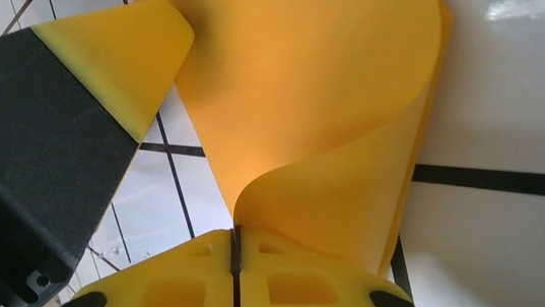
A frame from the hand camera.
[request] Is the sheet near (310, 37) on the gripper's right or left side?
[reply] Right
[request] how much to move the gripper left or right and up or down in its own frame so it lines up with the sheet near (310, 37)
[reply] 1.7 cm right, then 4.4 cm up
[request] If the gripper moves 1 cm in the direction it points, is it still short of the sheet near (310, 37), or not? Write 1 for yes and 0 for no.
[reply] 1
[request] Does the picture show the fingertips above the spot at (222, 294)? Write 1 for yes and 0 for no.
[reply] 1
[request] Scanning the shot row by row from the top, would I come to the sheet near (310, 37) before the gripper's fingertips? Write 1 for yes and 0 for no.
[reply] 1
